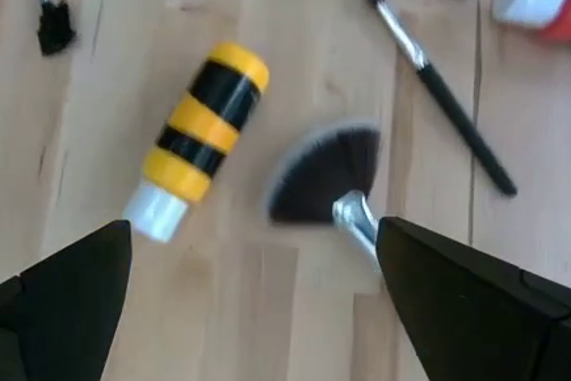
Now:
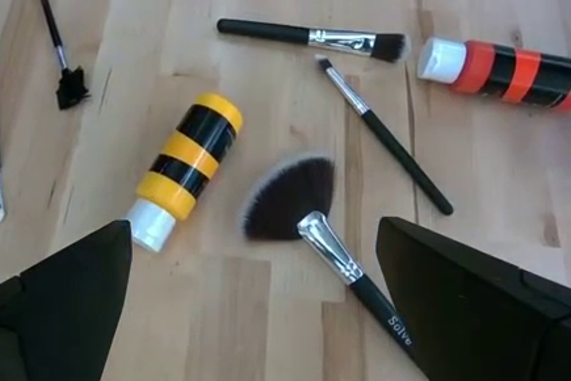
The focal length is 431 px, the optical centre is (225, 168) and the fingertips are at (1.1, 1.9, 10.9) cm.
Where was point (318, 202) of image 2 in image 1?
[357, 180]
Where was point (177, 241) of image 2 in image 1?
[189, 224]
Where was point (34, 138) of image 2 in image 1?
[15, 93]
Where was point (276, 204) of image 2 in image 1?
[307, 183]
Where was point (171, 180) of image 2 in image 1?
[181, 159]
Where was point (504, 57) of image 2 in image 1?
out of view
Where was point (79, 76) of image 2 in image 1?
[63, 14]
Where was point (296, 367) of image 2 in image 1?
[321, 363]
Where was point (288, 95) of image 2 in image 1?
[326, 39]
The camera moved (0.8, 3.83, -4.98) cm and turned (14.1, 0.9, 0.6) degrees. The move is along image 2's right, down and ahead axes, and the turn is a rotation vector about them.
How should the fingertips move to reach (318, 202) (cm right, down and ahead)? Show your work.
In image 1: (357, 180)
Lens distortion: small
With the camera's turn undone = (357, 180) rotated by (-14.1, -0.9, -0.6) degrees = (355, 287)
Disparity in y = 287 − 202 = 85 px
Pixels from centre = 287 − 168 = 119 px
Depth = (focal length × move down − pixels from centre × move ahead) ÷ disparity = (431 × 3.83 − 119 × (-4.98)) ÷ 85 = (1650.73 − (-592.62)) ÷ 85 = 2243.35 ÷ 85 = 26.4 cm
Right of the camera = (x − centre x) × depth ÷ focal length = (318 − 225) × 26.4 ÷ 431 = 5.7 cm
Down from the camera = (y − centre y) × depth ÷ focal length = (202 − 168) × 26.4 ÷ 431 = 2.1 cm
From the fingertips = (right, down, depth) − fingertips = (5.7, 2.1, 26.4) − (1.1, 1.9, 10.9) = (4.6, 0.2, 15.5) cm
Between the fingers? no
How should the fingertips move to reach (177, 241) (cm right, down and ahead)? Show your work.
In image 1: (189, 224)
Lens distortion: small
With the camera's turn undone = (189, 224) rotated by (-14.1, -0.9, -0.6) degrees = (181, 338)
Disparity in y = 338 − 241 = 97 px
Pixels from centre = 338 − 168 = 170 px
Depth = (focal length × move down − pixels from centre × move ahead) ÷ disparity = (431 × 3.83 − 170 × (-4.98)) ÷ 97 = (1650.73 − (-846.6)) ÷ 97 = 2497.33 ÷ 97 = 25.7 cm
Right of the camera = (x − centre x) × depth ÷ focal length = (177 − 225) × 25.7 ÷ 431 = -2.9 cm
Down from the camera = (y − centre y) × depth ÷ focal length = (241 − 168) × 25.7 ÷ 431 = 4.4 cm
From the fingertips = (right, down, depth) − fingertips = (-2.9, 4.4, 25.7) − (1.1, 1.9, 10.9) = (-4.0, 2.5, 14.8) cm
Between the fingers? no
